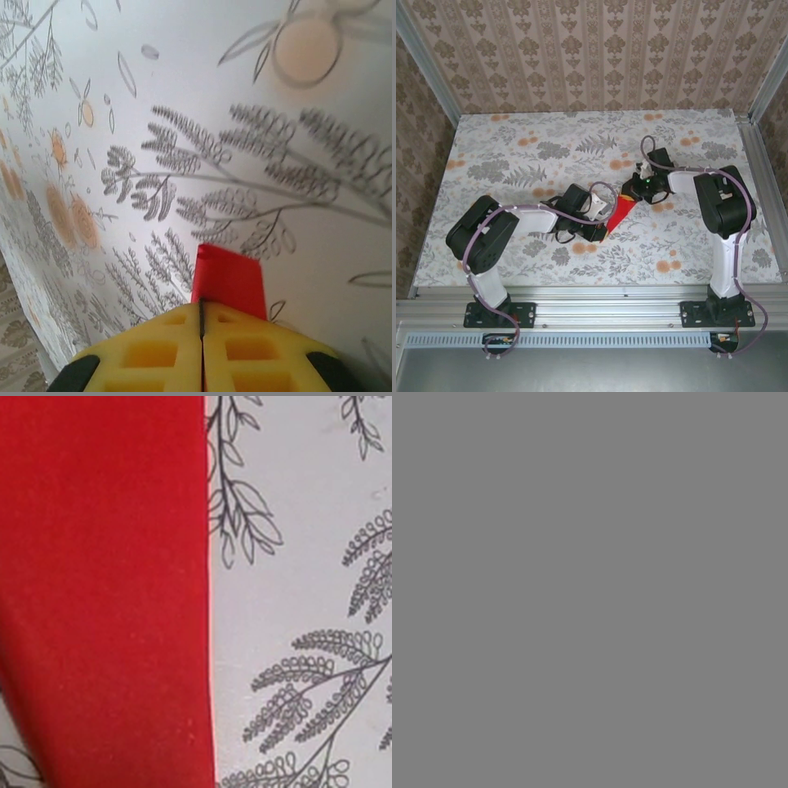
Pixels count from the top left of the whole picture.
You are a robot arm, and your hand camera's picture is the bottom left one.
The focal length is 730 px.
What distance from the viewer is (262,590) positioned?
0.347 feet

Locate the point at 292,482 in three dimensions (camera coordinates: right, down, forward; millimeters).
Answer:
(14, -16, 110)

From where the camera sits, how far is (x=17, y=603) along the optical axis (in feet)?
0.272

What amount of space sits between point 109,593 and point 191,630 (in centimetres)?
1.3

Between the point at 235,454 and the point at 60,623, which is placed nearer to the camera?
the point at 60,623

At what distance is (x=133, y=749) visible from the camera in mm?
89

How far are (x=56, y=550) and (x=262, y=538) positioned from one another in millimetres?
34

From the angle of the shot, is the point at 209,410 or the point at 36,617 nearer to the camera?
the point at 36,617

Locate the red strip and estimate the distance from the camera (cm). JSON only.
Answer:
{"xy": [55, 484], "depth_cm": 8.5}

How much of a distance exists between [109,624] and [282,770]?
36mm

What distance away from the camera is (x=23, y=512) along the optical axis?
83mm

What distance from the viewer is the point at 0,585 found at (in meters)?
0.082

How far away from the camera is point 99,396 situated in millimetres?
89

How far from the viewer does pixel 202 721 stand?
0.095 meters

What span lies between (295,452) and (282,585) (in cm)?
2.1

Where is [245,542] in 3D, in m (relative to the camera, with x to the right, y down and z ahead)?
(0.007, -0.007, 0.105)

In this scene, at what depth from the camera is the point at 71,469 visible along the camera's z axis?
86 mm

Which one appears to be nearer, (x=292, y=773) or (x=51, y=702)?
(x=51, y=702)
